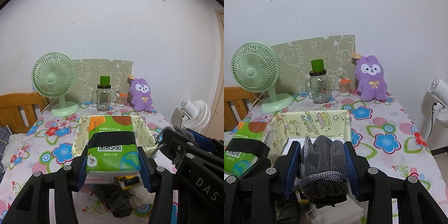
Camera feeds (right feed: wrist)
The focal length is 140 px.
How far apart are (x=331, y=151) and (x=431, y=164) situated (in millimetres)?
318

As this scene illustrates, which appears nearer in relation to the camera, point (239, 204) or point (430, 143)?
point (239, 204)

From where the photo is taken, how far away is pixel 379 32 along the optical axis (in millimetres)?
559

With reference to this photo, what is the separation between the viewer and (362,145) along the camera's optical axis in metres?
0.364

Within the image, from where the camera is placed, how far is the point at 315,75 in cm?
53.0

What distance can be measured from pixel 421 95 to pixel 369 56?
1.380 ft

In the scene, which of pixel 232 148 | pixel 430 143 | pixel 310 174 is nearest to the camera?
pixel 310 174

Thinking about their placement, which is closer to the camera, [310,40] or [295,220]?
[295,220]

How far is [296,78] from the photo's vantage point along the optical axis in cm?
68.1

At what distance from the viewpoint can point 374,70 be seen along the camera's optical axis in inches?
22.20

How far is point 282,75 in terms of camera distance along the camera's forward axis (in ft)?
2.196

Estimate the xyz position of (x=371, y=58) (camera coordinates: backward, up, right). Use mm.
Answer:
(-599, 254, 173)

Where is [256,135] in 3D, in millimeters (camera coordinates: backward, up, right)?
(-128, -27, -87)

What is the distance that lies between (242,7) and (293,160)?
2.758 feet

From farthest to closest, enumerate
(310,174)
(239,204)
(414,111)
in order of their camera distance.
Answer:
(414,111)
(310,174)
(239,204)

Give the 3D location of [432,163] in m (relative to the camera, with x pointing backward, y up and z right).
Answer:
(-0.269, -0.133, 0.256)

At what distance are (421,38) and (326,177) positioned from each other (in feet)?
2.644

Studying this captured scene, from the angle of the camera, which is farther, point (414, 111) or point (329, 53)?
point (414, 111)

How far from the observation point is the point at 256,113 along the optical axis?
563 mm

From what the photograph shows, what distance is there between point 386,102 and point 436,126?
67.8 centimetres

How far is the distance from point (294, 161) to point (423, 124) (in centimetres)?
100.8

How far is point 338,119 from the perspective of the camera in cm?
34.8

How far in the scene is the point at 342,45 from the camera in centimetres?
59.8
